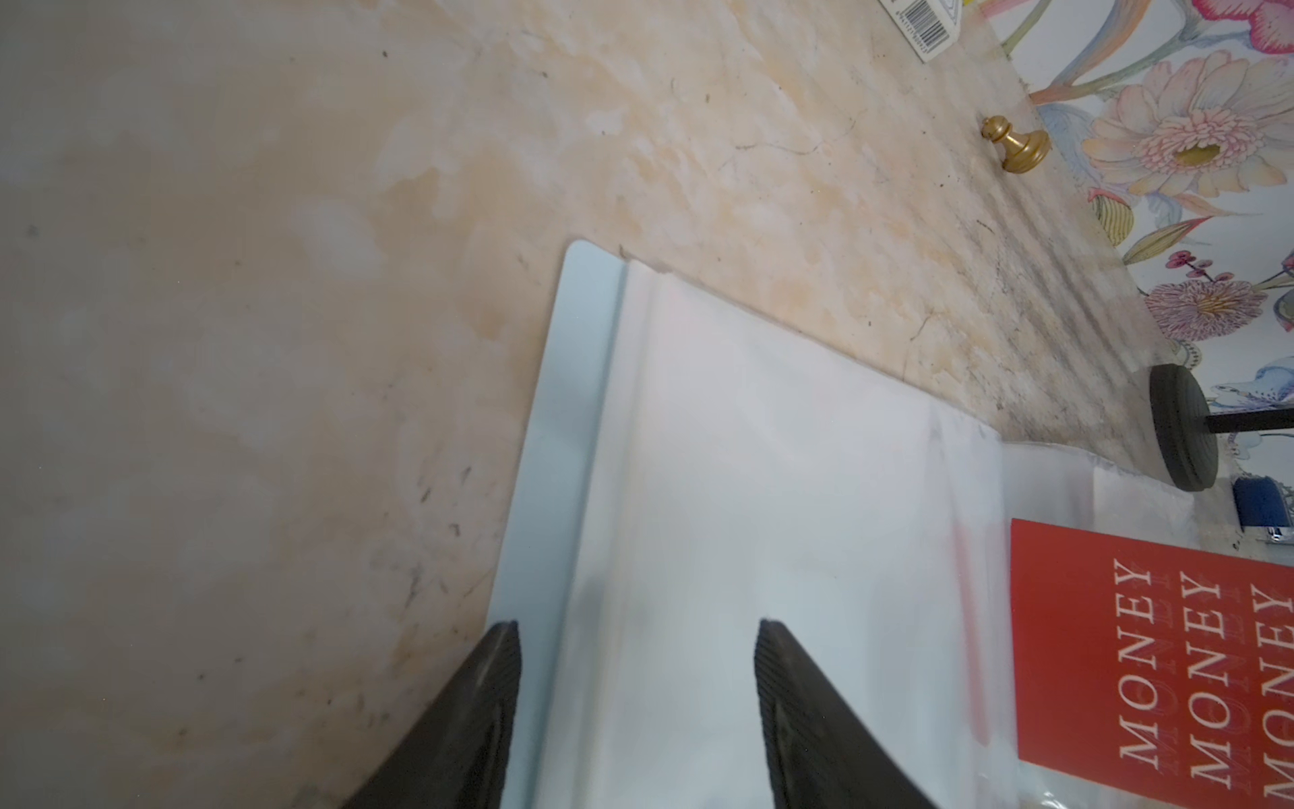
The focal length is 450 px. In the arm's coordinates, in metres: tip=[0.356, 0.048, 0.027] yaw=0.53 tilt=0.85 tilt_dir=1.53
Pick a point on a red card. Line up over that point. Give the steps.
Red card: pixel (1148, 665)
Where the gripper would land: (603, 630)
Gap right in the image ≈ 0.215 m
Gap up in the image ≈ -0.031 m
Image right, in the arm's axes = (cos(yaw), sin(yaw)) = (cos(0.53), sin(0.53)) = (0.863, 0.506)
Image up, in the arm's axes = (-sin(yaw), cos(yaw)) = (-0.506, 0.863)
Move = gap right · image right + gap up · image up = 0.215 · (0.863, 0.506) + (-0.031) · (-0.506, 0.863) = (0.201, 0.082) m
New position = tip + move = (0.356, 0.048) + (0.201, 0.082) = (0.557, 0.130) m
Distance to move = √(0.201² + 0.082²) = 0.217 m
Lined up already (within 0.02 m)? 0.217 ≥ 0.02, so no
